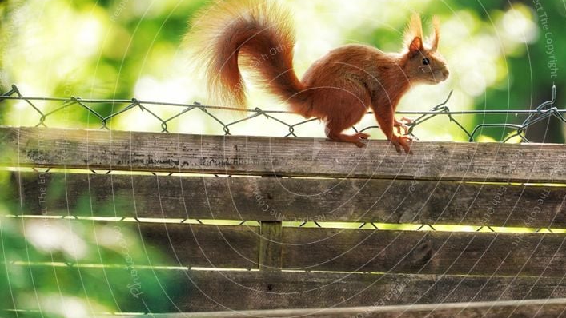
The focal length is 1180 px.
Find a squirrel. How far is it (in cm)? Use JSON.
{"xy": [324, 79], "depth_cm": 143.8}
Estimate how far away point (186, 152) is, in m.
1.263
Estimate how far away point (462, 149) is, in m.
1.303
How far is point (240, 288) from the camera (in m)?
1.267
